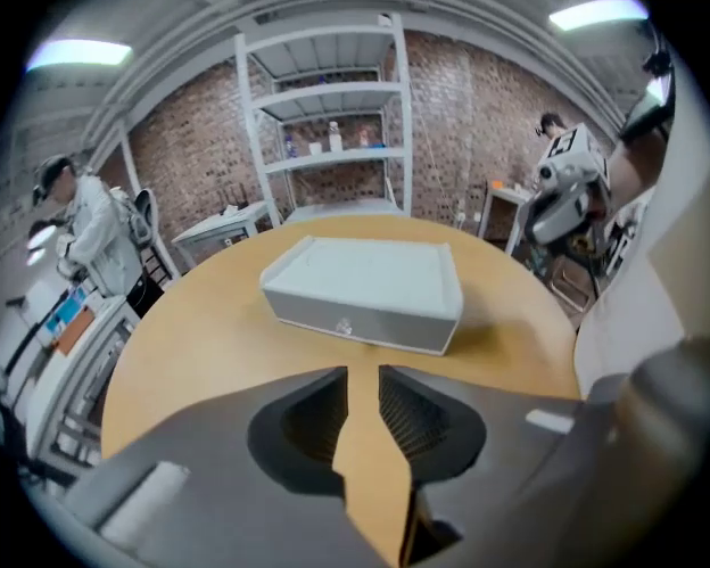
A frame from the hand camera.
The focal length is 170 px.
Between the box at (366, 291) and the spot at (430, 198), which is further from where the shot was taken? I think the spot at (430, 198).
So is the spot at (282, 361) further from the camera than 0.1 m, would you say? yes
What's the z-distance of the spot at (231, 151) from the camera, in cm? It's roughly 139.7 cm from the lens.
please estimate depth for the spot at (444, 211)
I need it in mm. The depth is 1791 mm.
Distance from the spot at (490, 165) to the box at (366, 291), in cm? ~240.1 cm
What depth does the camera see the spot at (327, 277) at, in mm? Roughly 213 mm from the viewpoint.
